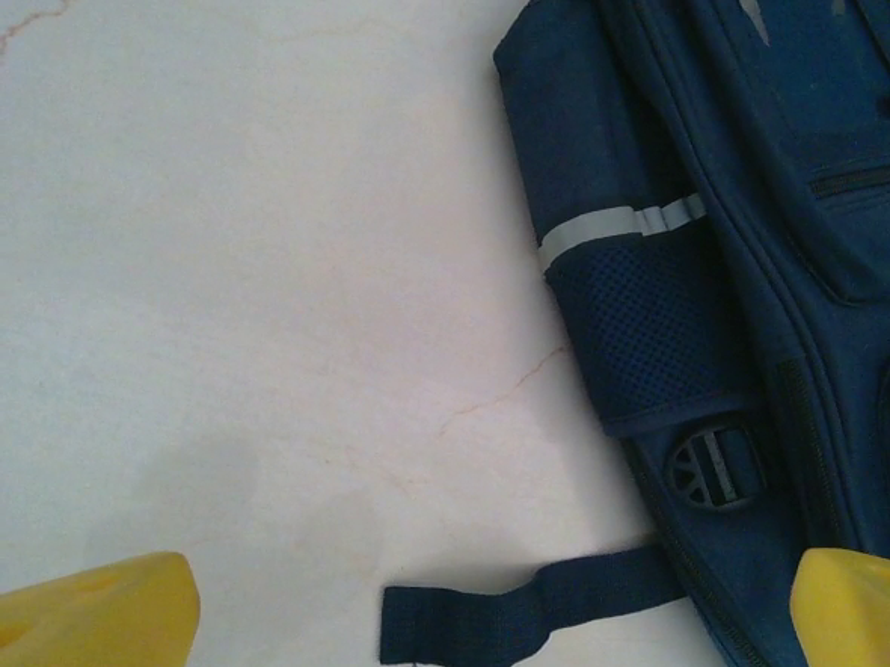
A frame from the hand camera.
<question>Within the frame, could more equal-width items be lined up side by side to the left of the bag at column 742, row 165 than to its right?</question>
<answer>Yes.</answer>
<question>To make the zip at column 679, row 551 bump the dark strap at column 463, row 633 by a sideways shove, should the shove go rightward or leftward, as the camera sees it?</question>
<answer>Leftward.</answer>
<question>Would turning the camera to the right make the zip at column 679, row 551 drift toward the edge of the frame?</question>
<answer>No.</answer>
